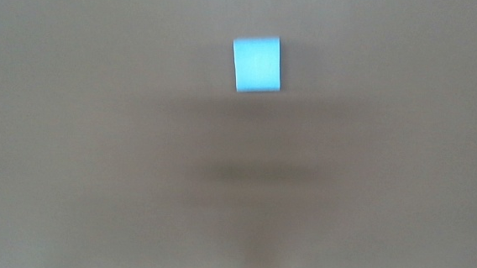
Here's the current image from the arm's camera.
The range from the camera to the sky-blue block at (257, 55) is 454 mm.
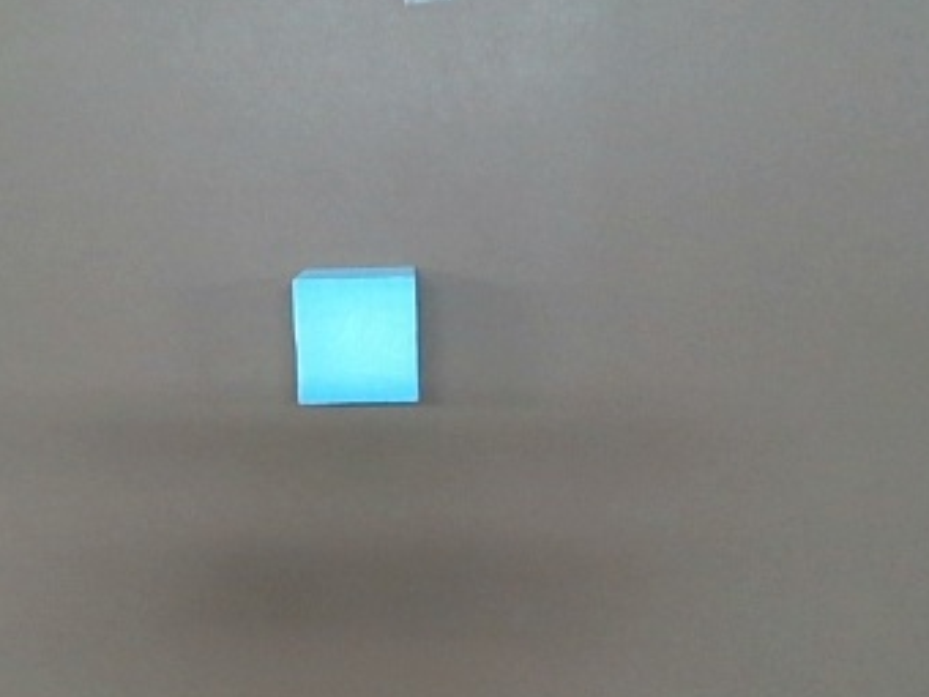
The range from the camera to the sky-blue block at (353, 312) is 545 mm.
